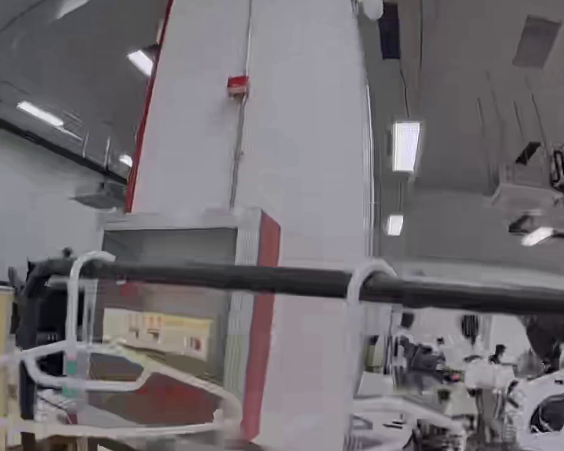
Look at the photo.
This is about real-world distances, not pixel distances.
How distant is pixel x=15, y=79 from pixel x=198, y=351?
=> Approximately 18.0 feet.
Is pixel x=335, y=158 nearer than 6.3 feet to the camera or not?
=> Yes.
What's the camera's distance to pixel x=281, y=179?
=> Approximately 4.4 feet.
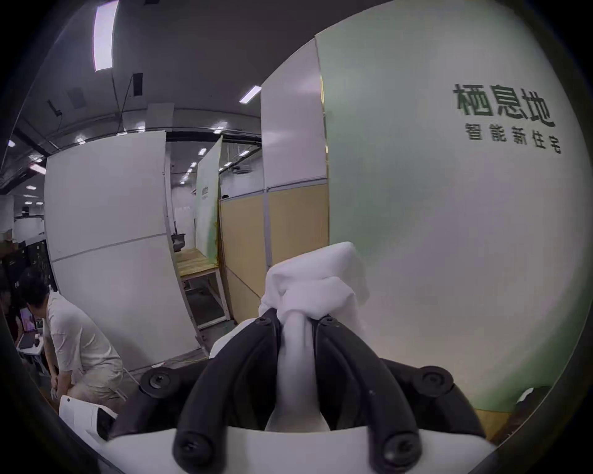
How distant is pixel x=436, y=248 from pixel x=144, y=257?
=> Approximately 5.2 feet.
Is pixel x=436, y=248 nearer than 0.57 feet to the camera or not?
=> No.
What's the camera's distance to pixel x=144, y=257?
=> Approximately 3.2 feet.
